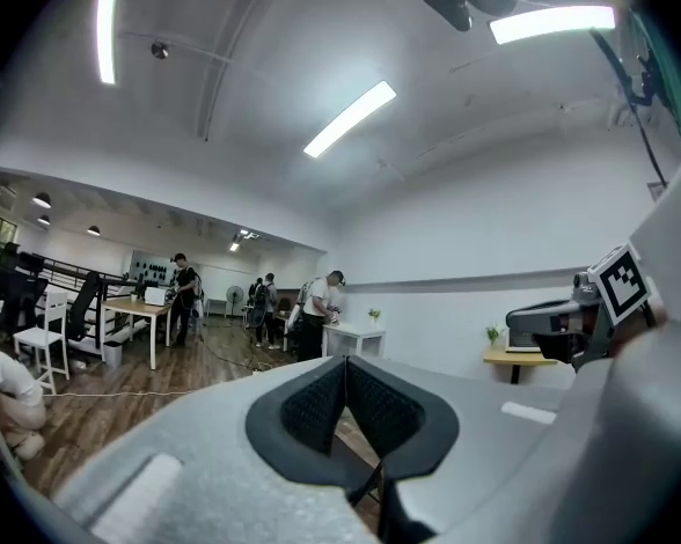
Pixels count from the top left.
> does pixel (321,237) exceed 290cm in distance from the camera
yes
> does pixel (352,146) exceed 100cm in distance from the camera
yes
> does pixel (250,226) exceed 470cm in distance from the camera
no
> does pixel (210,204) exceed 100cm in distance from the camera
yes
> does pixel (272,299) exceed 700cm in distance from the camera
no
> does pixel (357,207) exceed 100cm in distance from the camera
yes
